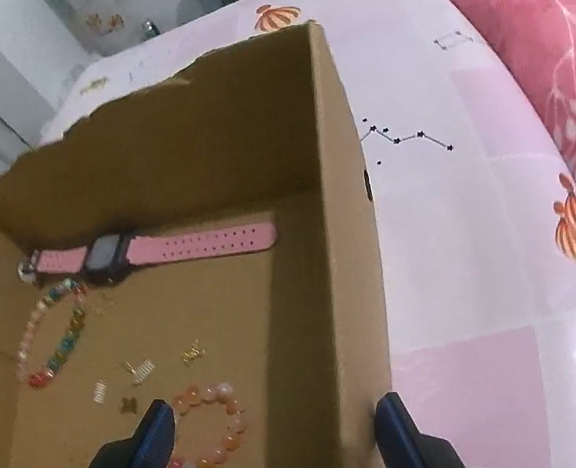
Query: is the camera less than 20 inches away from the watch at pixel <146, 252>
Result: Yep.
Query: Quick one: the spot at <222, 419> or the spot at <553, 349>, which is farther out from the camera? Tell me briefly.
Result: My answer is the spot at <222, 419>.
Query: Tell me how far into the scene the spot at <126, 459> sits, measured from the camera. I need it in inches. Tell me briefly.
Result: Approximately 2.9 inches.
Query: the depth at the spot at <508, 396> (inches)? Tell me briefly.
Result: About 5.7 inches.
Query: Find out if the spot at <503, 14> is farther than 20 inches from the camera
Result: Nope.
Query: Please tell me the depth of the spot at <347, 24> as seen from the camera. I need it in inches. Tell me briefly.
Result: 14.6 inches.
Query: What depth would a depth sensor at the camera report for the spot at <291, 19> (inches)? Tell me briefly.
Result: 16.8 inches, roughly.
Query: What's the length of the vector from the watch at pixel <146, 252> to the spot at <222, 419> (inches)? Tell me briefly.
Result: Roughly 5.2 inches.
